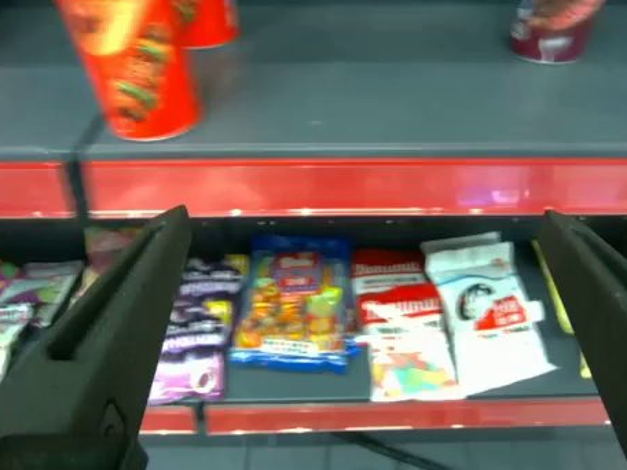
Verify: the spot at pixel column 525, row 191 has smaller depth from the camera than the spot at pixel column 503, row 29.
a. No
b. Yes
b
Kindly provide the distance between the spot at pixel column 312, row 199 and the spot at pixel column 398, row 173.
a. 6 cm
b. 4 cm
a
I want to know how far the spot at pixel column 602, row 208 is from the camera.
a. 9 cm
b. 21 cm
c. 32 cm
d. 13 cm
c
